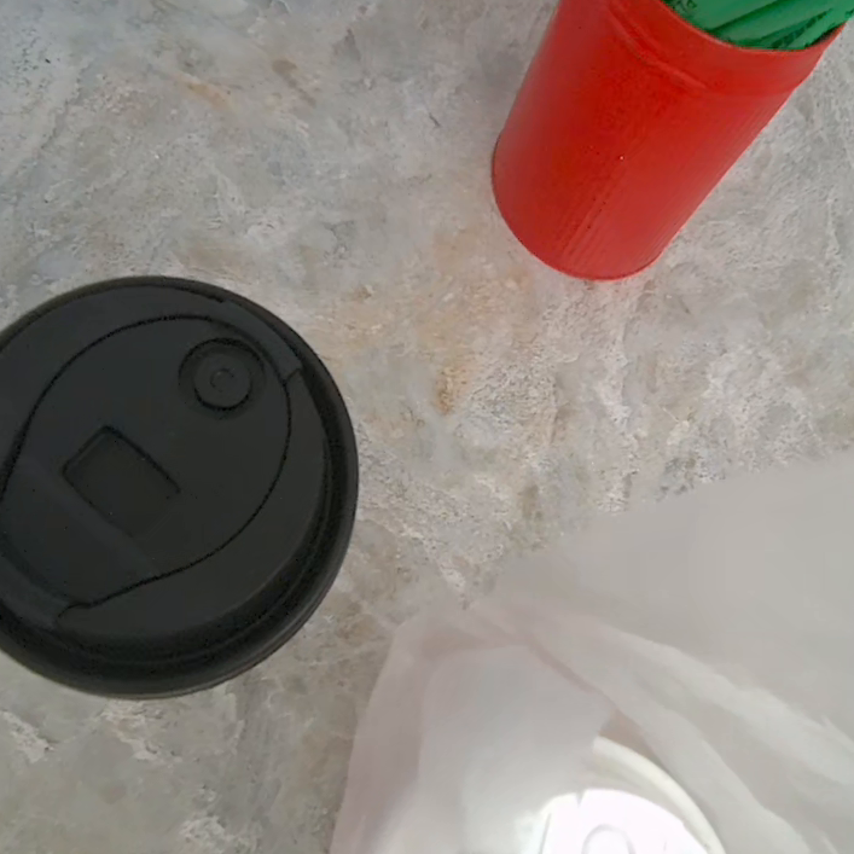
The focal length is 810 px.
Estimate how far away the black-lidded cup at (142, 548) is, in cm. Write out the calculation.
Actual span ≈ 8.3 cm
Endpoints: (142, 278), (142, 696)
Span in pixels = 696 − 278 = 418 px
Distance from the camera = focal length × actual span ÷ span in pixels = 810 × 8.3 ÷ 418 = 16.1 cm
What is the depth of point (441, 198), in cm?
41.4
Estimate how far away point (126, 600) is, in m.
0.157
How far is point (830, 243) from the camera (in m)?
0.463
